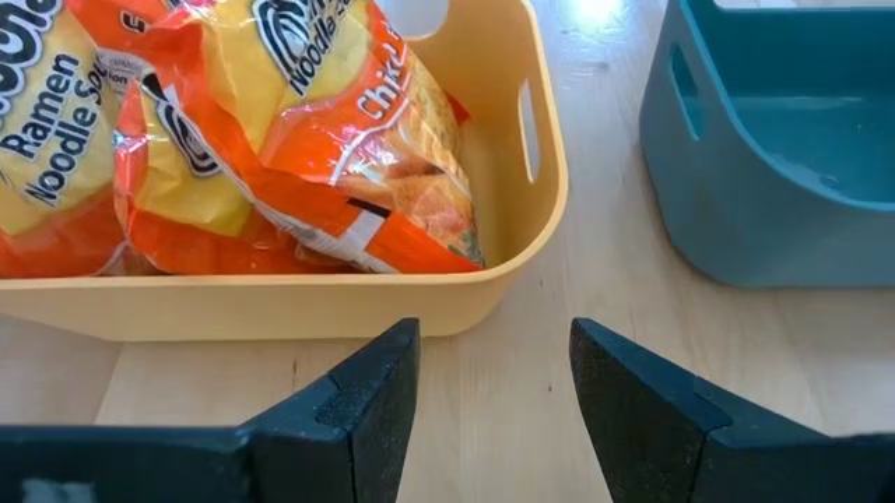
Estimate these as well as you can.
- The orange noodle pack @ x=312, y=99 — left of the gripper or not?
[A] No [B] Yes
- [B] Yes
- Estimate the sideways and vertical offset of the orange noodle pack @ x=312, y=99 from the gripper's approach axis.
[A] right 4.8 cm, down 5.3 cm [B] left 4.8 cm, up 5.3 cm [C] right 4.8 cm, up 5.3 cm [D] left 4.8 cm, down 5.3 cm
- [B] left 4.8 cm, up 5.3 cm
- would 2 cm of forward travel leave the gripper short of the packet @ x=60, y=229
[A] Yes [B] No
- [A] Yes
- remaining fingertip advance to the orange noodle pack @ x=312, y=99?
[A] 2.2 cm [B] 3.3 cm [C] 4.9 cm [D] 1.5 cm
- [B] 3.3 cm
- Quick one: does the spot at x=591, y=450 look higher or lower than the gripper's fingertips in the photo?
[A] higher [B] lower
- [B] lower
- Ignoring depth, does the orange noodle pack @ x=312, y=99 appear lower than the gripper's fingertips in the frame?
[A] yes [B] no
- [B] no
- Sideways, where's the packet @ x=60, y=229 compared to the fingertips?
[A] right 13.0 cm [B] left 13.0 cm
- [B] left 13.0 cm
